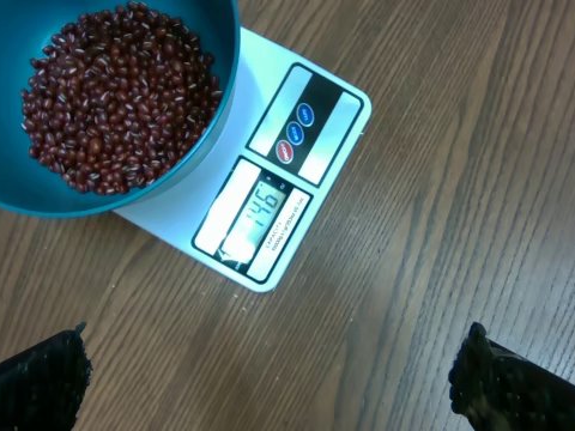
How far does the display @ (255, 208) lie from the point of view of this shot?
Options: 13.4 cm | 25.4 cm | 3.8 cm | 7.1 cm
25.4 cm

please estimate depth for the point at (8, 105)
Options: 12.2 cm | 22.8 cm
22.8 cm

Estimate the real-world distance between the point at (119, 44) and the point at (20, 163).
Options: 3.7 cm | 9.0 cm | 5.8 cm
9.0 cm

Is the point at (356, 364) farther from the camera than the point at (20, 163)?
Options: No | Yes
Yes

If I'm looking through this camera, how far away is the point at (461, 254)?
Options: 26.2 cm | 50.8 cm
26.2 cm

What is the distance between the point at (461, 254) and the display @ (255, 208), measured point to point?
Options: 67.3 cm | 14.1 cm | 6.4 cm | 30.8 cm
14.1 cm

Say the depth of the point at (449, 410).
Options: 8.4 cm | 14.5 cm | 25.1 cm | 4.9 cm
25.1 cm

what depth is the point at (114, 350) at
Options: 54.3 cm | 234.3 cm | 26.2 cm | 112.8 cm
26.2 cm

